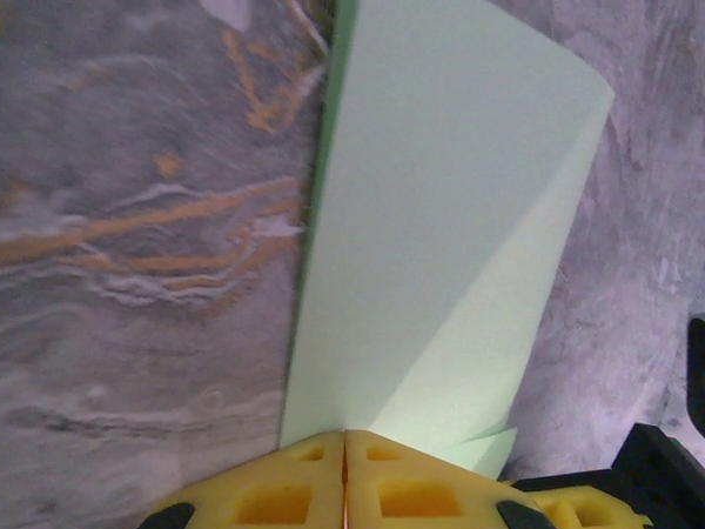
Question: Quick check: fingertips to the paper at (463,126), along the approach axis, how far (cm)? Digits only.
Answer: 2.6

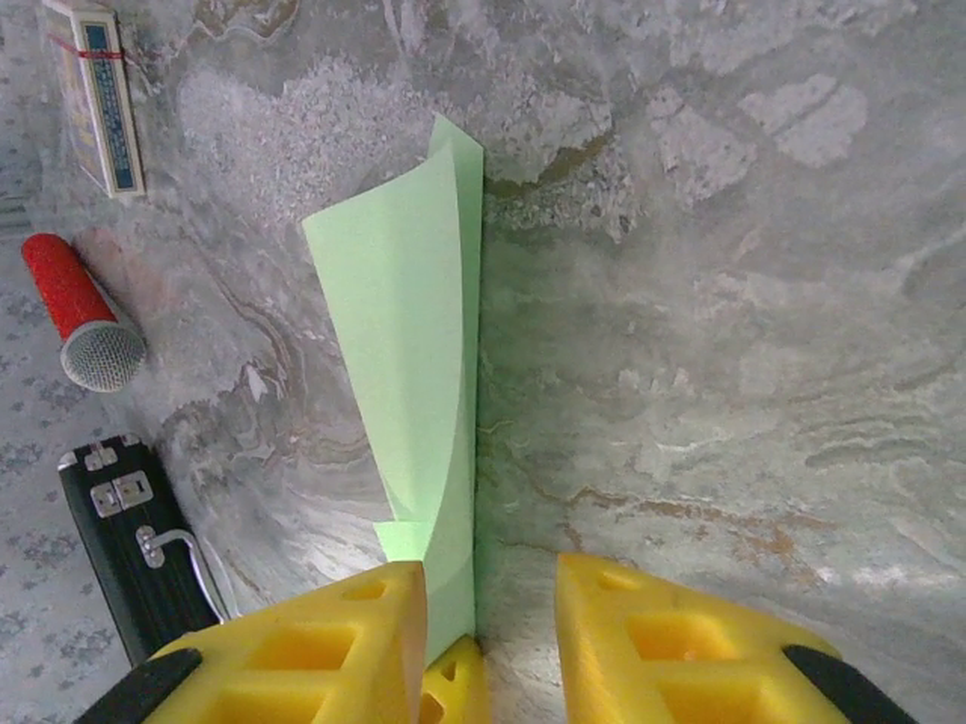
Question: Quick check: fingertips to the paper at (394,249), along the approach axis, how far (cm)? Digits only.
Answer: 8.8

